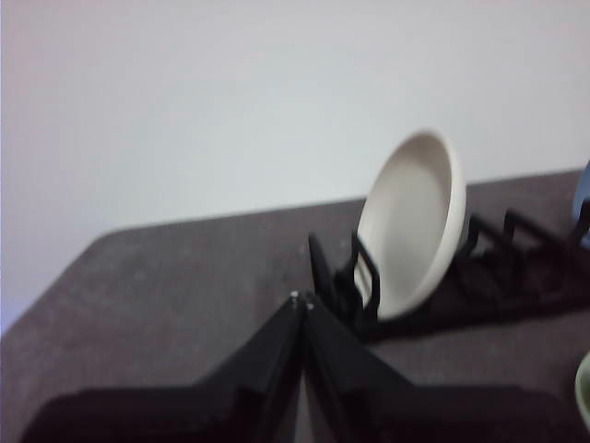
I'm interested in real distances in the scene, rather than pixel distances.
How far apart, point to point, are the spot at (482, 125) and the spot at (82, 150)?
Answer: That's roughly 73.8 cm.
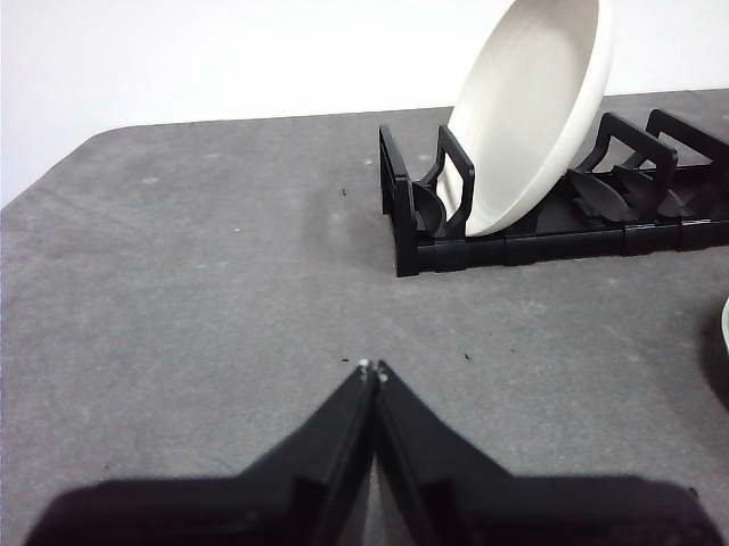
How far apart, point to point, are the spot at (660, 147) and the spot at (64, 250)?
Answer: That's roughly 47.7 cm.
